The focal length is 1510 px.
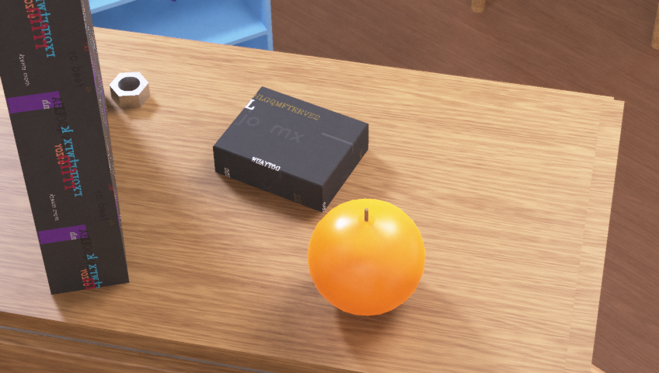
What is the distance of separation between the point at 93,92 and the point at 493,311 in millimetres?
305

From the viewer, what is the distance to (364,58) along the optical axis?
3072 mm

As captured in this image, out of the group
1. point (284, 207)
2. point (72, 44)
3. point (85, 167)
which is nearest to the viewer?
point (72, 44)

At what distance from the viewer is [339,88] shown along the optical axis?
115.8cm

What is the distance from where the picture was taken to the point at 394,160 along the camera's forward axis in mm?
1104

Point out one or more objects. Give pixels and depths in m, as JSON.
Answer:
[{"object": "nut", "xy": [128, 84], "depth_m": 1.157}]

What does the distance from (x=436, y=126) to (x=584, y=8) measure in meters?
2.12

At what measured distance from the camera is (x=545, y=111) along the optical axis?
1137mm

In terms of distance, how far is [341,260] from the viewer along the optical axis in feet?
3.15

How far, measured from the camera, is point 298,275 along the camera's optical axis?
1029 millimetres

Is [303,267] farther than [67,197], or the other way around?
[303,267]

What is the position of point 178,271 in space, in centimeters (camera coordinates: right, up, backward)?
(-10.3, -5.8, -103.3)

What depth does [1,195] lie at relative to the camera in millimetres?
1086

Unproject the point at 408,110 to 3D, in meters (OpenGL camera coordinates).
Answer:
(0.060, 0.057, -1.140)

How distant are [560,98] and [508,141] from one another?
6.3 centimetres

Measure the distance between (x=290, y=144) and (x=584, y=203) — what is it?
0.21 meters

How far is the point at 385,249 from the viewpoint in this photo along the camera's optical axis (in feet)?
3.14

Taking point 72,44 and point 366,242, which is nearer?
point 72,44
